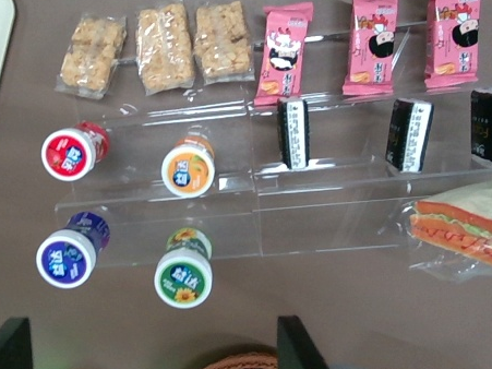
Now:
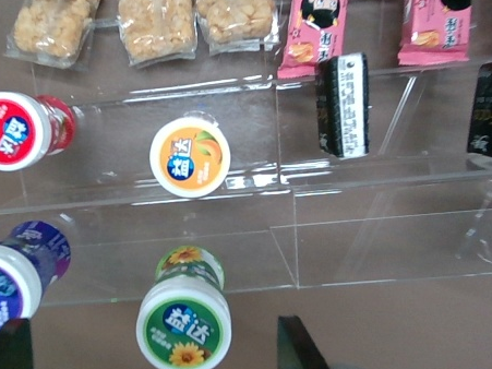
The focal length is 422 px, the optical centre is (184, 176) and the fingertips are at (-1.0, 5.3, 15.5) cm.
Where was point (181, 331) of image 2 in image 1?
[181, 281]
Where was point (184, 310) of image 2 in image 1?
[183, 268]
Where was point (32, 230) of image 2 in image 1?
[85, 219]
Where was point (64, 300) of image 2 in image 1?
[107, 262]
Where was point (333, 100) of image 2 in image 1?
[284, 131]
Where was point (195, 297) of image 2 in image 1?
[190, 261]
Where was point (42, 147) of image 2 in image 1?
[90, 165]
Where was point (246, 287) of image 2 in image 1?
[227, 255]
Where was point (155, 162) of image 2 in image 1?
[164, 174]
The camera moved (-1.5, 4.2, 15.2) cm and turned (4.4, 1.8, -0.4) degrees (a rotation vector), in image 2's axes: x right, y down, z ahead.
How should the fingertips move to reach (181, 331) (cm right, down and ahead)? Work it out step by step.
Same point in image 1: (181, 281)
Lens distortion: small
Corrected for the turn = (181, 281) rotated by (-4.4, -1.8, 0.4) degrees = (167, 316)
Disparity in y = 316 - 331 = -15 px
Pixels from centre = 316 - 176 = 140 px
Depth = (focal length * move down - pixels from centre * move ahead) / disparity = (422 * 4.2 - 140 * 15.2) / (-15) = (1772.4 - 2128) / (-15) = -355.6 / (-15) = 23.7 cm
Right of the camera = (x - centre x) * depth / focal length = (181 - 184) * 23.7 / 422 = -0.2 cm
Down from the camera = (y - centre y) * depth / focal length = (331 - 176) * 23.7 / 422 = 8.7 cm
Offset = (right, down, depth) - fingertips = (-0.2, 8.7, 23.7) - (-1.0, 5.3, 15.5) = (0.8, 3.4, 8.2) cm
Would the fingertips close on that exact spot? no
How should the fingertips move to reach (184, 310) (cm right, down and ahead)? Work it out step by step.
Same point in image 1: (183, 268)
Lens distortion: small, but the shift is too small to rely on once the turn is undone
Depth by eye ~ 23.5 cm
Right of the camera = (x - centre x) * depth / focal length = (184 - 184) * 23.5 / 422 = 0.0 cm
Down from the camera = (y - centre y) * depth / focal length = (310 - 176) * 23.5 / 422 = 7.5 cm
Offset = (right, down, depth) - fingertips = (0.0, 7.5, 23.5) - (-1.0, 5.3, 15.5) = (1.0, 2.2, 8.0) cm
Would the fingertips close on that exact spot? no
